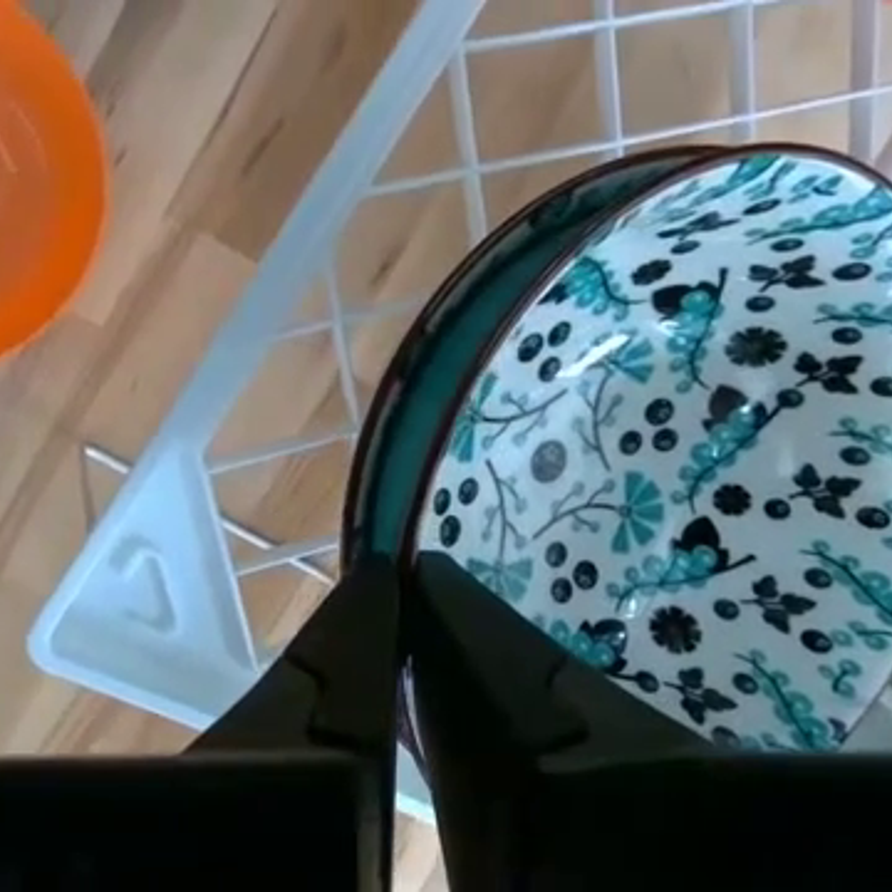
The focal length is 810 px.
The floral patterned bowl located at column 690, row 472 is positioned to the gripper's right.
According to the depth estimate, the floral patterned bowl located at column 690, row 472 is 17.0 centimetres from the camera.
